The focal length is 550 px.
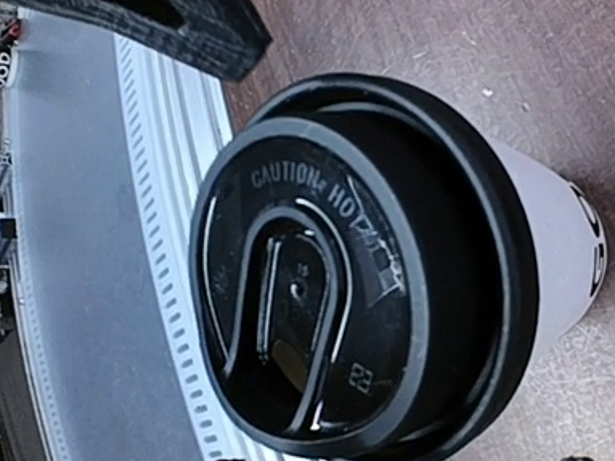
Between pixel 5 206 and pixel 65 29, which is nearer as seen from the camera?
pixel 65 29

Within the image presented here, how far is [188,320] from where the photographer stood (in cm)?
36.9

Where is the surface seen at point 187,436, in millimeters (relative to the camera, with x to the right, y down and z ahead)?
(-91, 150, 377)

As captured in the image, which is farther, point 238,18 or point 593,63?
point 593,63

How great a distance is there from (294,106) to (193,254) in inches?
1.68

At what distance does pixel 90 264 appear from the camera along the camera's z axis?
1.625ft

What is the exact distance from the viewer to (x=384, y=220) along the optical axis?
0.09 meters

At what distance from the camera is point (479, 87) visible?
21.4 cm

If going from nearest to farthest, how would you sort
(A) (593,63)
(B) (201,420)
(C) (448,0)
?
1. (A) (593,63)
2. (C) (448,0)
3. (B) (201,420)

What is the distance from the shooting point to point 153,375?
408 mm

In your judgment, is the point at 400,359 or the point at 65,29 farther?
the point at 65,29

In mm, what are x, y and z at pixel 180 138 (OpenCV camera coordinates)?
(-91, -64, 378)

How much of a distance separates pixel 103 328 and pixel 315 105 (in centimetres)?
42.4

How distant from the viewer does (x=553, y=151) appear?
192 millimetres

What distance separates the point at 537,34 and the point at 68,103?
511 millimetres

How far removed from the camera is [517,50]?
20.1 cm

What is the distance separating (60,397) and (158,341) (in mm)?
286

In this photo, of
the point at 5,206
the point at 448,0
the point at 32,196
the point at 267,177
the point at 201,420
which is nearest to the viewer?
the point at 267,177

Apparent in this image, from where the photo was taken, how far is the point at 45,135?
0.61 metres

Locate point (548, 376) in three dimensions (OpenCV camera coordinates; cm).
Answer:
(9.2, 5.9, 19.3)

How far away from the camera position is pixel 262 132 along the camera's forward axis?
10.7 cm

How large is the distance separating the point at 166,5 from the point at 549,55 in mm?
155
